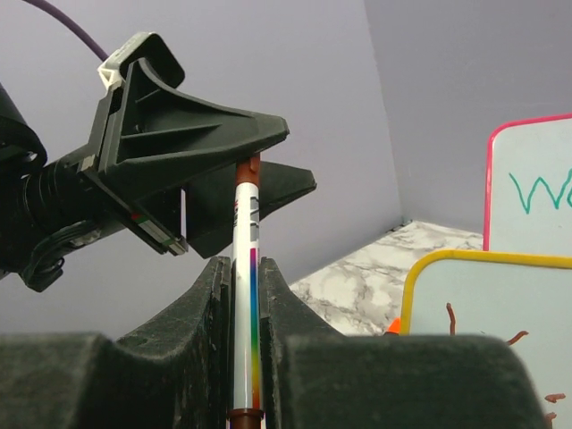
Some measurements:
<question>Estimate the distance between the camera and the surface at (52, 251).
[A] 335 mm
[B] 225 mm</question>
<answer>B</answer>
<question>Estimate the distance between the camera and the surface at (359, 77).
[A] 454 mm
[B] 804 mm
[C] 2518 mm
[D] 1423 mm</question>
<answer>B</answer>
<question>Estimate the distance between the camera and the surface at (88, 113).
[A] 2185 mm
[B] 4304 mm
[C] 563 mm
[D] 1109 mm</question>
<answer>C</answer>
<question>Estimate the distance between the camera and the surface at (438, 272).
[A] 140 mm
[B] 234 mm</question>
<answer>B</answer>
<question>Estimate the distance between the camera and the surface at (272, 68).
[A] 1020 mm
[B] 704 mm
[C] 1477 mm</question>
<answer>B</answer>
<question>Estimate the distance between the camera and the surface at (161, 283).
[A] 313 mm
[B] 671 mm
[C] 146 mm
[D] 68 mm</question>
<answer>B</answer>
